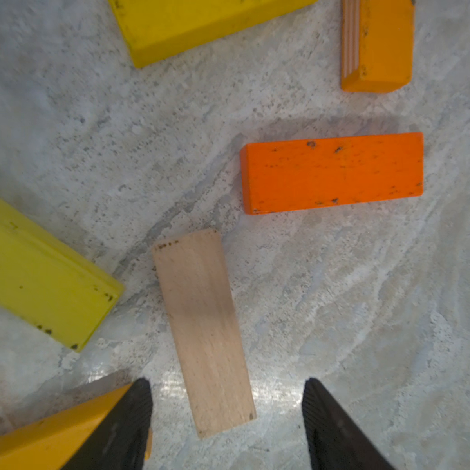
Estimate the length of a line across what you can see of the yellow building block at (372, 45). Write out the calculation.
Actual size ≈ 3.2 cm
Edges: (342, 45), (413, 46)
Size in the image = √((413 − 342)² + (46 − 45)²) = 71 px
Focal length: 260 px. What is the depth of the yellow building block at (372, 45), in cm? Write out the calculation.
Distance = focal length × actual size / size in the image = 260 × 3.2 / 71 = 11.7 cm
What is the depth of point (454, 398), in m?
0.17
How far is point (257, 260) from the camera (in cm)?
13.3
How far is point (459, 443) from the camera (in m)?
0.17
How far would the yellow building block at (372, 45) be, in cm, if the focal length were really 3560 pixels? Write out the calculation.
Distance = focal length × actual size / size in the image = 3560 × 3.2 / 71 = 160.5 cm
